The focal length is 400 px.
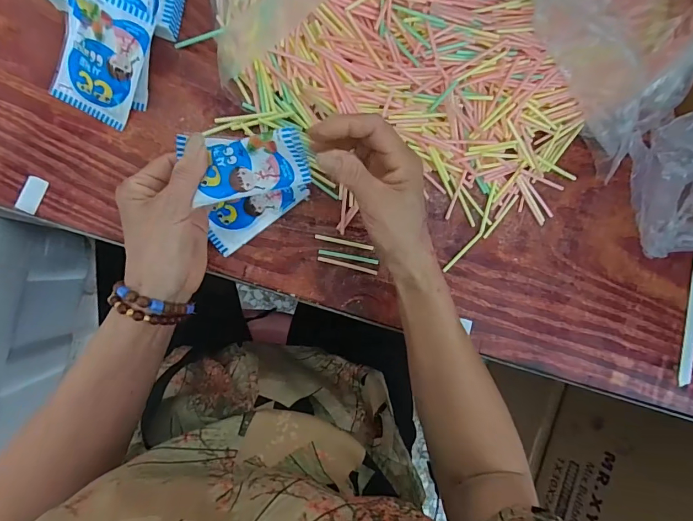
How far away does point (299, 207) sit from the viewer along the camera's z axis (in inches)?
15.78

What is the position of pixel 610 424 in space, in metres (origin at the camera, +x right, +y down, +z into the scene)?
(0.467, 0.290, 0.701)

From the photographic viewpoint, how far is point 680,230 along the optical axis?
44.3 centimetres

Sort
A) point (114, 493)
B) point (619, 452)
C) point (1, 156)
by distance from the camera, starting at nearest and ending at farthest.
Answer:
point (114, 493) → point (1, 156) → point (619, 452)

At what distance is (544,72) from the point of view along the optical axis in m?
0.41

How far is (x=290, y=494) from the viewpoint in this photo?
0.755 ft

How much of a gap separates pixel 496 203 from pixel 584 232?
11.8 cm

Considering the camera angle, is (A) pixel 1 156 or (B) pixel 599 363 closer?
(A) pixel 1 156

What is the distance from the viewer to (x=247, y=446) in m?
0.31

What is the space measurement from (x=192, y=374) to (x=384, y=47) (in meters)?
0.39

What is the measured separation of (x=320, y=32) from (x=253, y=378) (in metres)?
0.35

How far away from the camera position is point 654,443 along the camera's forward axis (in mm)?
619

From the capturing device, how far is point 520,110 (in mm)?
420

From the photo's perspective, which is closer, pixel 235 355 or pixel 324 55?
pixel 324 55

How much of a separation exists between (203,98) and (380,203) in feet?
0.72

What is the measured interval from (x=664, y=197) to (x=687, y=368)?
22.6cm

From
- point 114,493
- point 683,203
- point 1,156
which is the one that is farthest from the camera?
point 683,203

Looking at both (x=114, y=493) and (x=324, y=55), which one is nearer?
(x=114, y=493)

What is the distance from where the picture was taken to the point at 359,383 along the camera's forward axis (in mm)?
470

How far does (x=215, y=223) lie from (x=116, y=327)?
0.13 meters

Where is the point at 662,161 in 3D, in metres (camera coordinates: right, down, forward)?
(0.284, -0.088, 0.353)

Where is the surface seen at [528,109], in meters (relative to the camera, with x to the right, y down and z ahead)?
(0.200, -0.165, 0.431)

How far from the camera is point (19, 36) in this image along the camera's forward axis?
361 millimetres
